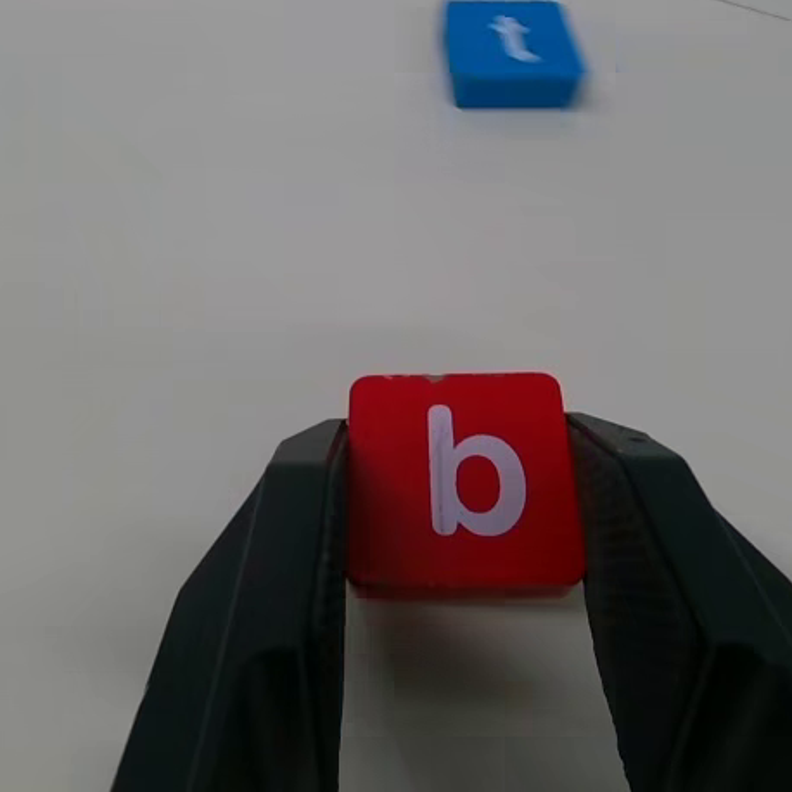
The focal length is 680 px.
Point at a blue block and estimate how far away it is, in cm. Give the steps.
Location: (510, 49)
Edges: (447, 54), (580, 54)
Apparent size = 580 - 447 = 133 px
Actual size ≈ 3.3 cm
Distance = focal length * actual size / apparent size = 680 * 3.3 / 133 = 16.9 cm
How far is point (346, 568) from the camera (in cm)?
8.8
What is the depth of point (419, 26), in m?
0.186
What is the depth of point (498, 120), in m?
0.170
